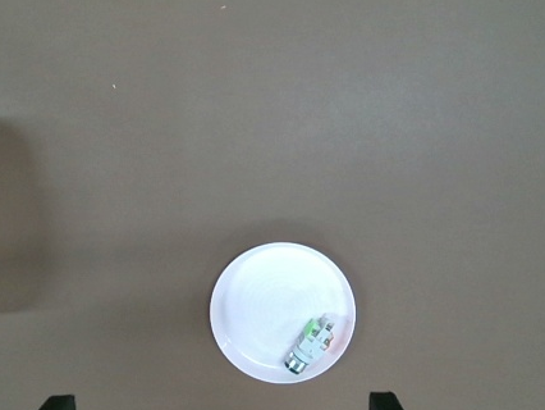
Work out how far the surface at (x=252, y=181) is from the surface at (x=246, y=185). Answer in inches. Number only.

0.4

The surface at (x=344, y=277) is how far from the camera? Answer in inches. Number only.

24.6

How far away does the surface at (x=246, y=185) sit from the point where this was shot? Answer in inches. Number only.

24.8

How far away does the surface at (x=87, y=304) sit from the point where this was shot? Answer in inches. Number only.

25.5

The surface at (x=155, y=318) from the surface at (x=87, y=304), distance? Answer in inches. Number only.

3.7

